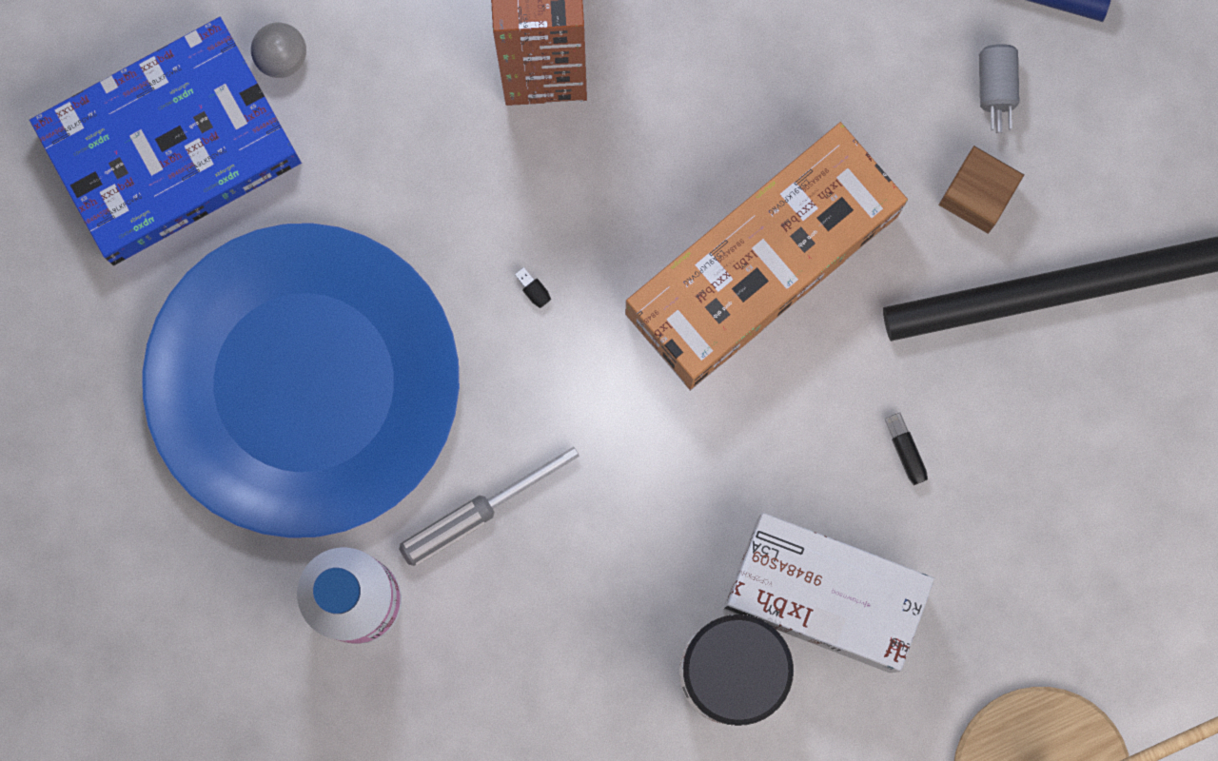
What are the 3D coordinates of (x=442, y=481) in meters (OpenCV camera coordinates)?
(-0.118, 0.072, 1.960)

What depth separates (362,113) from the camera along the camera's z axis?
1992 mm

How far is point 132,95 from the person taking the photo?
195.1 centimetres

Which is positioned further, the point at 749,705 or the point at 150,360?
the point at 150,360

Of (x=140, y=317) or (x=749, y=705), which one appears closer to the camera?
(x=749, y=705)

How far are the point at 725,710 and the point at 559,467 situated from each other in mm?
226

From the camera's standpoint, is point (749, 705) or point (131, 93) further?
point (131, 93)

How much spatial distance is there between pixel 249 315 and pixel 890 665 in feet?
1.698

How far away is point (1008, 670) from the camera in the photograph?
1944 mm

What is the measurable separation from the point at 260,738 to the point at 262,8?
0.526 metres

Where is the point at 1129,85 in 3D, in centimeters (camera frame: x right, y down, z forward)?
(37.6, -21.4, 199.4)

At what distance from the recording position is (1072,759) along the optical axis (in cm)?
192.2

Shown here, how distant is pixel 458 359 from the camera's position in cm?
194.8

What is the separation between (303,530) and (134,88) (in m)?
0.335

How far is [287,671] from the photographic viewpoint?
1.944 m

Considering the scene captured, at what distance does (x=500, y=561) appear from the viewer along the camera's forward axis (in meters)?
1.953

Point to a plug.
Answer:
(906, 449)

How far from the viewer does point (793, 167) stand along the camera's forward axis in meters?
1.914
